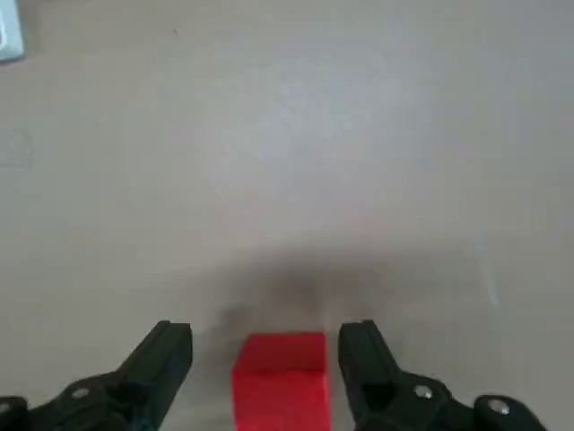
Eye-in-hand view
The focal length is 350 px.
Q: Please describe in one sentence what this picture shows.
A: The picture shows a red block positioned between two black gripper fingers above a plain, pale surface, with part of a light-coloured object visible in the upper left corner.
Q: Quick one: depth of the spot at pixel [315, 99]? Use a full sentence.
A: From the viewpoint of this photo, the spot at pixel [315, 99] is 21 centimetres away.
Q: What depth would a depth sensor at the camera report for the red cube at [280, 378]? Use a full sentence.
A: The range from the camera to the red cube at [280, 378] is 17 centimetres.
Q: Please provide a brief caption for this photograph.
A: Red block between gripper fingers
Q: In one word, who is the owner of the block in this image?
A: Indeterminable
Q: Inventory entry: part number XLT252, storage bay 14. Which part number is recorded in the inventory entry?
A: Part number XLT252
Q: Estimate the camera's range to the spot at pixel [382, 261]. Use a full sentence.
A: Seen from the camera, the spot at pixel [382, 261] lies at a depth of 21 centimetres.
Q: Determine the distance from the spot at pixel [315, 99] to the spot at pixel [515, 201]. Use a full sentence.
A: The real-world distance between the spot at pixel [315, 99] and the spot at pixel [515, 201] is approximately 13 centimetres.
